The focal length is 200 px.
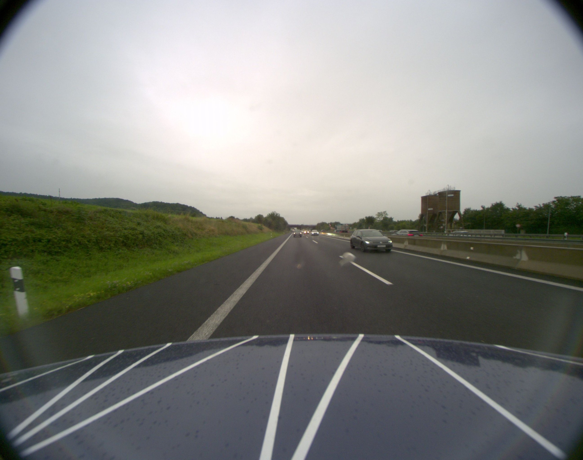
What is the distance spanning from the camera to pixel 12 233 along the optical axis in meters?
7.17

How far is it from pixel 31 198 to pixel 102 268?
36.0 ft

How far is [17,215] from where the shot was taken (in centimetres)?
838

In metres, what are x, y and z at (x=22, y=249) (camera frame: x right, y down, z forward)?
(-9.39, 0.60, 7.12)

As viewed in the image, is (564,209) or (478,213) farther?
(478,213)

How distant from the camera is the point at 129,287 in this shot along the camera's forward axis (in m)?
6.02

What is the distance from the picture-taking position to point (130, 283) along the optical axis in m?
6.25

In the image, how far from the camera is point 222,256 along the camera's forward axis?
524 inches

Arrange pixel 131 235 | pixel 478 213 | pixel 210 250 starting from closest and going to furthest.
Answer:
1. pixel 131 235
2. pixel 210 250
3. pixel 478 213

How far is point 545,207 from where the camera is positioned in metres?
52.7

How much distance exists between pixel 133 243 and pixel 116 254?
151 centimetres

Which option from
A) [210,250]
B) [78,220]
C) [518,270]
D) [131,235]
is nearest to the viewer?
[518,270]

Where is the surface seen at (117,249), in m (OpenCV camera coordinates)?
(-8.83, 0.88, 10.29)

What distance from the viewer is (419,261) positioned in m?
9.77

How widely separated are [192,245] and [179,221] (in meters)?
4.68

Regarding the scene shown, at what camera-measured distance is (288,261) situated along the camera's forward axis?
10.9m

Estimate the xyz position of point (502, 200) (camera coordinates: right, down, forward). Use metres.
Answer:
(72.57, -11.06, 70.77)

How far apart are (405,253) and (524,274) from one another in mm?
6207

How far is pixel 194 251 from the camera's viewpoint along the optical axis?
15234mm

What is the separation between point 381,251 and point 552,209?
70.9 metres

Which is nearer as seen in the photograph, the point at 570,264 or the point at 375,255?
the point at 570,264

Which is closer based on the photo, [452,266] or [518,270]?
[518,270]

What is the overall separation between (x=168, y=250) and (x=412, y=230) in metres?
82.3
